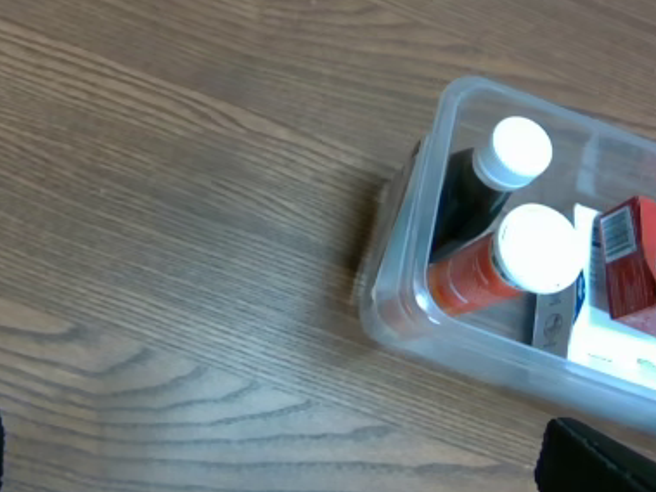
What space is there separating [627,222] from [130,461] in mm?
301

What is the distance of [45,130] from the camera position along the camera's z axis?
0.313 meters

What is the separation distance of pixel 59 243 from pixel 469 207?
0.718ft

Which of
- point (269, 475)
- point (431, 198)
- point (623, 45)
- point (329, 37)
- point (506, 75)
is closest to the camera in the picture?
point (431, 198)

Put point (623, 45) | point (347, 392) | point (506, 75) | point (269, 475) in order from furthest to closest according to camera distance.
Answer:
point (623, 45) > point (506, 75) > point (347, 392) > point (269, 475)

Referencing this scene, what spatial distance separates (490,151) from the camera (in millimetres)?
261

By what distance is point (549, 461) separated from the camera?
0.097 metres

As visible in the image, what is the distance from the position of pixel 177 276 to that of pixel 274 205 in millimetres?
74

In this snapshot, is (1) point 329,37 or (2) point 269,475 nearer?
(2) point 269,475

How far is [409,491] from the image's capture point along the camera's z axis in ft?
1.044

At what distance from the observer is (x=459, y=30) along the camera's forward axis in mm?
431

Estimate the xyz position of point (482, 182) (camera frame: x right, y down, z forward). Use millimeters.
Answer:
(72, -30, 275)

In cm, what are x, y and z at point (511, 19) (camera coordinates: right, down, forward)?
(14.1, -17.5, 44.9)

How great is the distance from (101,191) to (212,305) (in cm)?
9.2

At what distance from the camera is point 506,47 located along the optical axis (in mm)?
439

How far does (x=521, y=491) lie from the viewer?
33.8 cm

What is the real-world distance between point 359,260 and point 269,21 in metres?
0.177

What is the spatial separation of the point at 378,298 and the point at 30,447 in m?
0.189

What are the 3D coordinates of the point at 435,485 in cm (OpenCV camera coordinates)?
(5.9, 13.4, 32.3)

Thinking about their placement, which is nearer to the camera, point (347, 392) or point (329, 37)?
point (347, 392)

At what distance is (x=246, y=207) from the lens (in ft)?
1.109

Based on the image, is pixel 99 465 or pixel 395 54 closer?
pixel 99 465

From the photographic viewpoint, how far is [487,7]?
446mm
